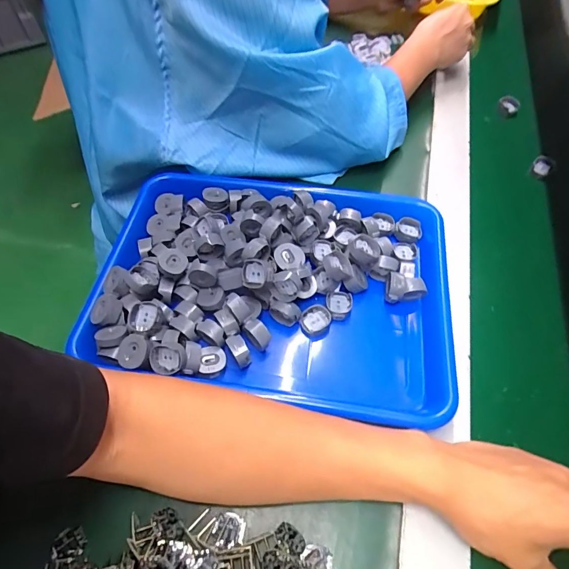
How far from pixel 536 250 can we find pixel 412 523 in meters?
0.330

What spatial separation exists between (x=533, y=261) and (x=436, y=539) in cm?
31.4

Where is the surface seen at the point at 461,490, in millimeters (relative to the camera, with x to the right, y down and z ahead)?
(116, 136, 256)

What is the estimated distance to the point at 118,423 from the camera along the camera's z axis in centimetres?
25.4

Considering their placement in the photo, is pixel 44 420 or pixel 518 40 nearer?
pixel 44 420

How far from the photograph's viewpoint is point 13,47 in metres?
1.712

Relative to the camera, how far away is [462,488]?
25.7 cm

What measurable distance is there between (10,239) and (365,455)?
5.016 ft

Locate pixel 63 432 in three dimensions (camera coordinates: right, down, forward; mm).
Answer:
(-123, 82, 214)

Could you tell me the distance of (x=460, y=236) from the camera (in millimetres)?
446

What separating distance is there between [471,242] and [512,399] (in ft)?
0.575

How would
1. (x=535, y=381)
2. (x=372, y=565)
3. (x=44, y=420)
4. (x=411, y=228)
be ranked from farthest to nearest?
(x=411, y=228) → (x=535, y=381) → (x=372, y=565) → (x=44, y=420)

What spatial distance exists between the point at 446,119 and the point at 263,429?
1.624 feet

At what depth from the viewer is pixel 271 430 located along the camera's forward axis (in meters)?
0.269

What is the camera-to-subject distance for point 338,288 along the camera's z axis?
0.387m

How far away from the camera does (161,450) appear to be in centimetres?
25.9

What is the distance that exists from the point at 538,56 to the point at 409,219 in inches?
53.93

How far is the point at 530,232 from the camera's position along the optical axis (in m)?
0.465

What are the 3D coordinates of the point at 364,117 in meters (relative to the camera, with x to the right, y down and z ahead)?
(0.089, -0.187, 0.448)

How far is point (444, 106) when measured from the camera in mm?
576

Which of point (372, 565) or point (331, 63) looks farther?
point (331, 63)

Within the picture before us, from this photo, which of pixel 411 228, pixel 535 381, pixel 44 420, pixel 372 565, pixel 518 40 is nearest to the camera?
pixel 44 420

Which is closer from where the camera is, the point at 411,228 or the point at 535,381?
the point at 535,381
